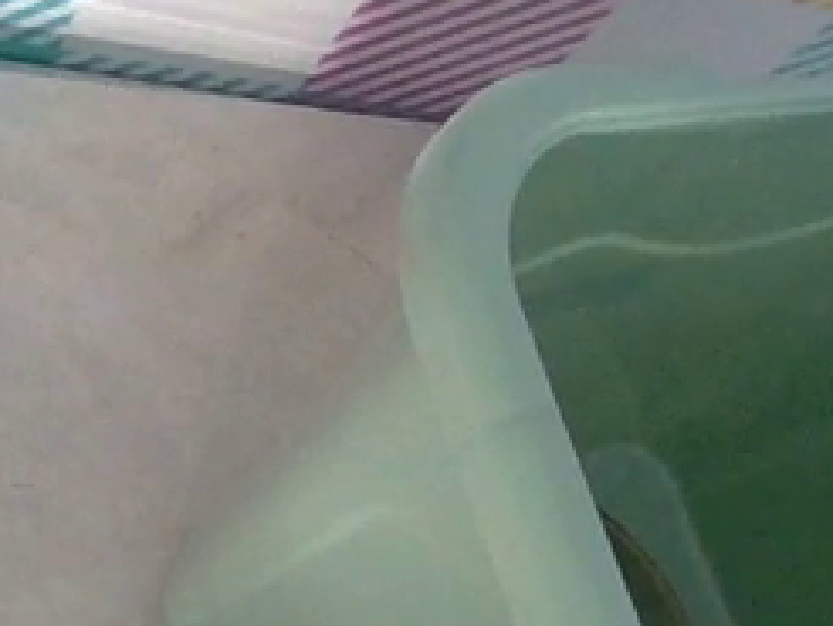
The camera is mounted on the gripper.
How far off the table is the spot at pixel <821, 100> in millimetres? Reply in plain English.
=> It's 191 millimeters up.
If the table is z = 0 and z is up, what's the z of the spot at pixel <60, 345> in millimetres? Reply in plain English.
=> Its height is 0 millimeters.
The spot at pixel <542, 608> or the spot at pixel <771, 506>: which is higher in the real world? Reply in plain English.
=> The spot at pixel <542, 608> is higher.
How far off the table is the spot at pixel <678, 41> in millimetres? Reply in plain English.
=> Its height is 49 millimeters.
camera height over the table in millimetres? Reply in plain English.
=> The camera is at 335 millimeters.
